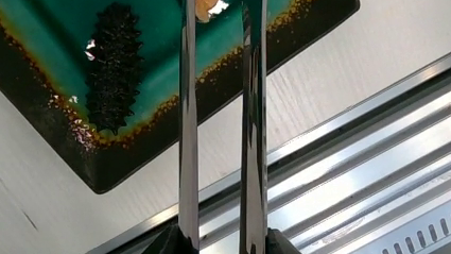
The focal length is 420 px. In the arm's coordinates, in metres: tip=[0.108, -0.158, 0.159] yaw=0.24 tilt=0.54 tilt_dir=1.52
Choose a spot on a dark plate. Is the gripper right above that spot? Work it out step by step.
Dark plate: at (28, 38)
Going straight down, the gripper lands at: (191, 137)
Error right in the image ~ -0.094 m
Error up in the image ~ 0.065 m
Image right, in the arm's axes = (cos(yaw), sin(yaw)) = (cos(0.24), sin(0.24)) = (0.971, 0.238)
Image up, in the arm's axes = (-sin(yaw), cos(yaw)) = (-0.238, 0.971)
Move = error right * image right + error up * image up = -0.094 * (0.971, 0.238) + 0.065 * (-0.238, 0.971) = (-0.107, 0.041) m
Goal = tip + move = (0.108, -0.158) + (-0.107, 0.041) = (0.001, -0.117) m
Distance to move = sqrt((-0.107)**2 + 0.041**2) = 0.115 m
Lined up (within 0.02 m)? 0.115 >= 0.02, so no
